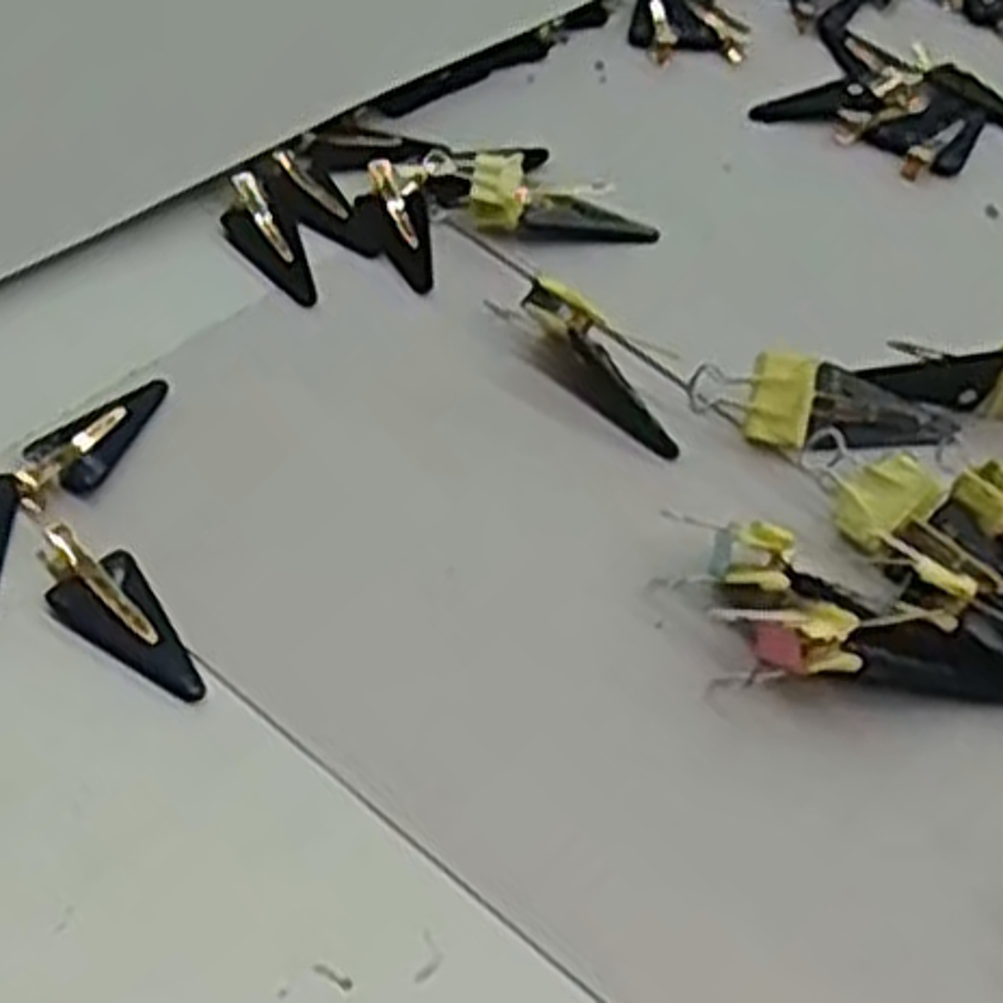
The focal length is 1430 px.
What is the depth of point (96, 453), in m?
0.413
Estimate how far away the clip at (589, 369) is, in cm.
44.6
